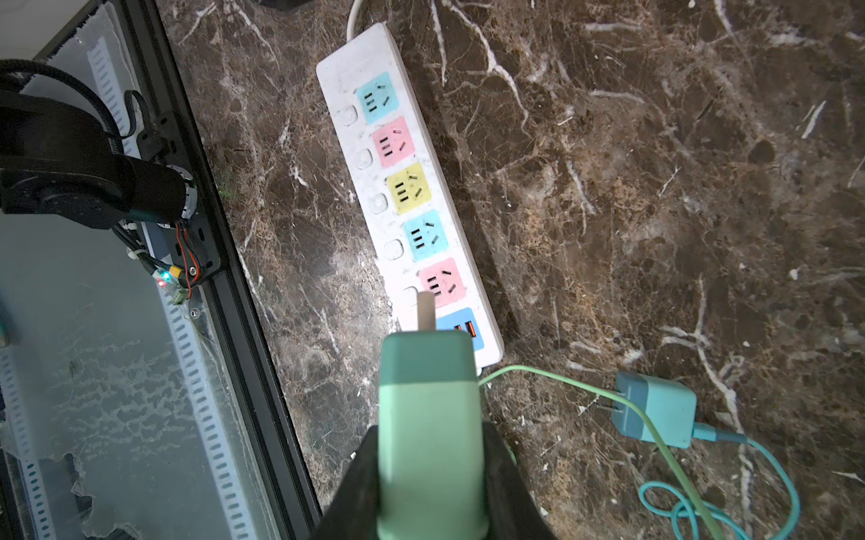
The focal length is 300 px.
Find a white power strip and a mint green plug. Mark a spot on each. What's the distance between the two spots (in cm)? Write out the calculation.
White power strip: at (403, 195), depth ≈ 26.7 cm
Mint green plug: at (430, 437), depth ≈ 7.4 cm
Gap in the image plane ≈ 10.1 cm
Depth gap = 26.7 - 7.4 = 19.3 cm
Total distance = √(gap in the image plane² + depth gap²) = √(10.1² + 19.3²) = 21.8 cm
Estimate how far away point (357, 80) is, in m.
0.28
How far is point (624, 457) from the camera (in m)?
0.25
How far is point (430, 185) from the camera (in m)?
0.26
